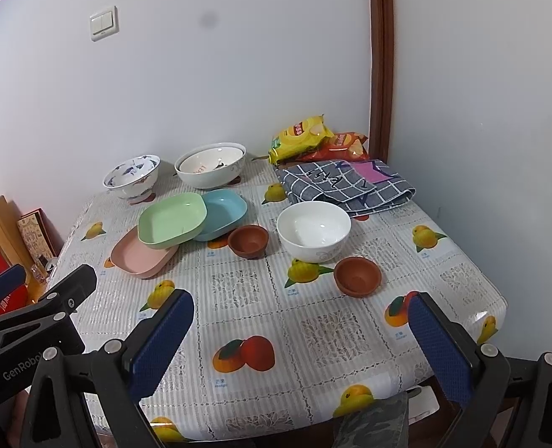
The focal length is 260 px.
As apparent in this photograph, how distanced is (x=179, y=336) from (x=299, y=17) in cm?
79.0

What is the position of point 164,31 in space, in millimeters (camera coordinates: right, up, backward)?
(-323, 522, -518)

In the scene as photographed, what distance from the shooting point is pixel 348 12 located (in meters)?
0.559

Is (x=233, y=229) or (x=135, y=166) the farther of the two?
(x=135, y=166)

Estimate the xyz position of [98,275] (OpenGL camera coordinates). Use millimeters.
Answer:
(-373, -108, -440)

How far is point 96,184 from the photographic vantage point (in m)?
0.718

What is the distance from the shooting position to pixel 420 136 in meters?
0.615

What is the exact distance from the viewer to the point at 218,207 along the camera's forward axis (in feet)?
1.879

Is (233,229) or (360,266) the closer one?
(360,266)

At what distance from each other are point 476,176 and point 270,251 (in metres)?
0.483

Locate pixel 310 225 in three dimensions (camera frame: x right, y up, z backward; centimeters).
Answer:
(6.2, -0.3, -46.7)

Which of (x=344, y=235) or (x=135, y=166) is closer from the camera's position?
(x=344, y=235)

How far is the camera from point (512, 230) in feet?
1.198

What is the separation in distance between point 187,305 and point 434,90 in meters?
0.695

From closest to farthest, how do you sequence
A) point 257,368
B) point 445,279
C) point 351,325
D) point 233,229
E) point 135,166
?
point 257,368 → point 351,325 → point 445,279 → point 233,229 → point 135,166

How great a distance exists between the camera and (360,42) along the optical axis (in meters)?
0.624

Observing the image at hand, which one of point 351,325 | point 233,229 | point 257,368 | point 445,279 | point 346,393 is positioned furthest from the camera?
point 233,229

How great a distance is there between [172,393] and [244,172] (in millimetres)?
574

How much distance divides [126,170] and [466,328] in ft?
2.946

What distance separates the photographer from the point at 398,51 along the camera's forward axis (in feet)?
1.896

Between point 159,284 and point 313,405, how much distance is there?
12.46 inches

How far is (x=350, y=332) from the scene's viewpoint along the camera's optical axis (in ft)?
1.054

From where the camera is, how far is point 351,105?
749 millimetres
